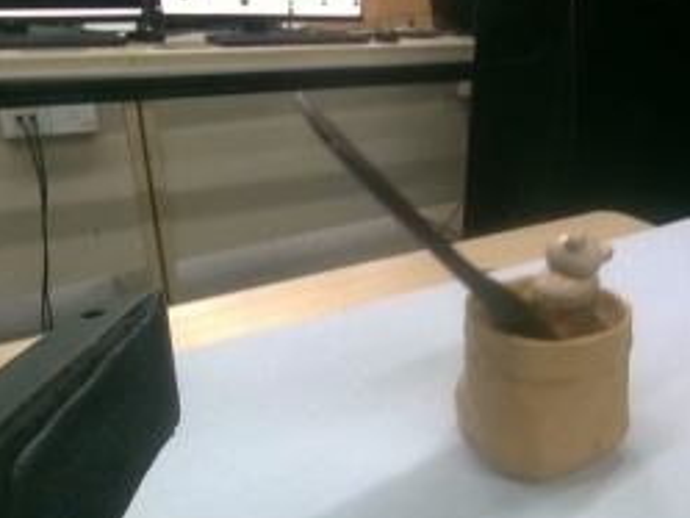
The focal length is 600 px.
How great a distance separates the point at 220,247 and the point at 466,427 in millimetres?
1351

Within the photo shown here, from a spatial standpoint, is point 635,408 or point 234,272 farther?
point 234,272

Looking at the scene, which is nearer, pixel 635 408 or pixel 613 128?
pixel 635 408

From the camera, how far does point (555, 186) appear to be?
4.778ft

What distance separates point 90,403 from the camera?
2.80 inches

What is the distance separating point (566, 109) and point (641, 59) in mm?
209

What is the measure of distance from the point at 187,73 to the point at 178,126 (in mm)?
422

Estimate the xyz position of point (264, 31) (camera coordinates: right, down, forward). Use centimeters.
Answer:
(-21.9, -63.4, 172.0)

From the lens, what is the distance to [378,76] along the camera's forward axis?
46.04 inches

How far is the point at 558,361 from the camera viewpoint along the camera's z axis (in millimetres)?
241

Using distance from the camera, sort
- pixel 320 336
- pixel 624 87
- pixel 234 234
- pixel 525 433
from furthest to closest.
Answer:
1. pixel 234 234
2. pixel 624 87
3. pixel 320 336
4. pixel 525 433

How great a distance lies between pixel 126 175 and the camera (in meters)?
1.39

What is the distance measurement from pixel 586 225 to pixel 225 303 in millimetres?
389

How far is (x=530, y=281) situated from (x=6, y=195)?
1253mm

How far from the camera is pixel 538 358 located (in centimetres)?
24.1

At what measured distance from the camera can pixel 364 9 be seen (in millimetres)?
1833

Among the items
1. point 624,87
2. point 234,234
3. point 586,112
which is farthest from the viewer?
point 234,234

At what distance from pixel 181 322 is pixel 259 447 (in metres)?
0.18

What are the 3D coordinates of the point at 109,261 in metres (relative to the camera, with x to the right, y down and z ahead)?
(-0.540, 0.008, 1.449)

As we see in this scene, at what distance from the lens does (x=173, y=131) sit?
4.648ft

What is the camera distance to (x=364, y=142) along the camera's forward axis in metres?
1.67

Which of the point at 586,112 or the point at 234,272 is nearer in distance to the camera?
the point at 586,112

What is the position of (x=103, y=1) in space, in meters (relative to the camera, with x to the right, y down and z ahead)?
(-0.592, -0.638, 1.561)
